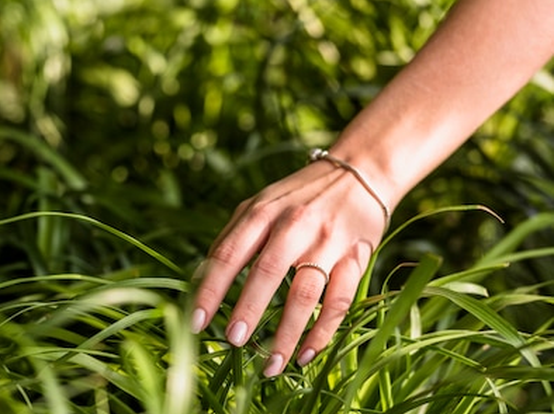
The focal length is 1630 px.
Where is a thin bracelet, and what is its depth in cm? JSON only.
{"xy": [356, 174], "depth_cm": 98.8}
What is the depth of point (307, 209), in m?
0.965
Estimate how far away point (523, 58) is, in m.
0.980
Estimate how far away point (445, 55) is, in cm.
98.5
